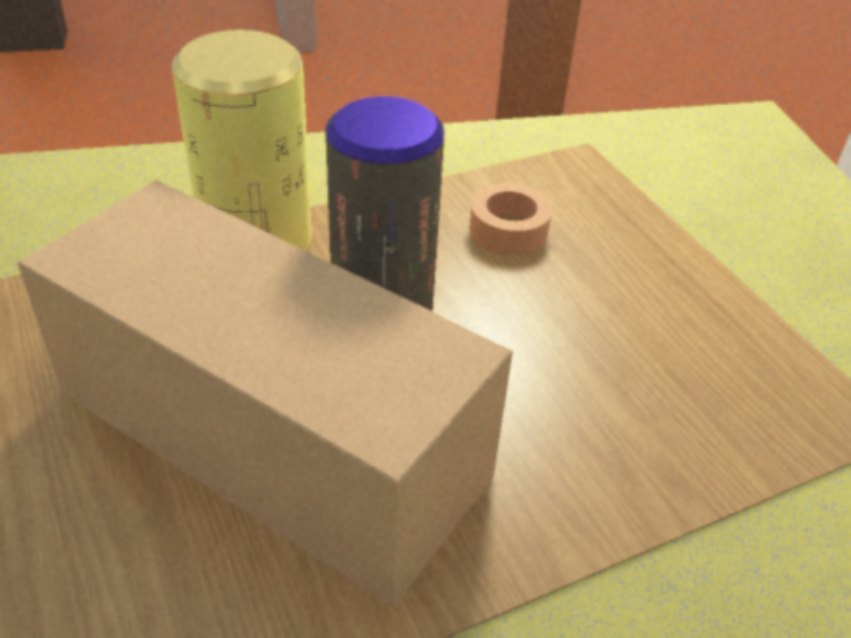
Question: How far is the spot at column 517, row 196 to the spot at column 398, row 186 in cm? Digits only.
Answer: 19.1

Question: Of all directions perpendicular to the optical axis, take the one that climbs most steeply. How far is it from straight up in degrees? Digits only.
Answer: 43

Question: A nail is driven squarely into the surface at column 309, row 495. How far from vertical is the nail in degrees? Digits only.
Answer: 90

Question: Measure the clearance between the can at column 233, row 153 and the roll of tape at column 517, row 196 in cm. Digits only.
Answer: 9.8

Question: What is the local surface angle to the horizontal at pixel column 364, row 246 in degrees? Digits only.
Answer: 90

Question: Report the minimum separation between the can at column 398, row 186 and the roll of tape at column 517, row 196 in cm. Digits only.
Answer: 7.6

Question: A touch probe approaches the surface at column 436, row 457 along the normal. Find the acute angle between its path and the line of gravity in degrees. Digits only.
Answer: 90

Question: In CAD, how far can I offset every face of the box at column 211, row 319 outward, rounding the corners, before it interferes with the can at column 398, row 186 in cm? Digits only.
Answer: 1.8

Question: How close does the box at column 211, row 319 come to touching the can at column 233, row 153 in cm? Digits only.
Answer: 3.5

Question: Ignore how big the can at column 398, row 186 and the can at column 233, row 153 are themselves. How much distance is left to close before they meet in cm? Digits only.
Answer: 5.3

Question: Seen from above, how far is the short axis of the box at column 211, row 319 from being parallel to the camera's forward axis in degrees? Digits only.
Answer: 34

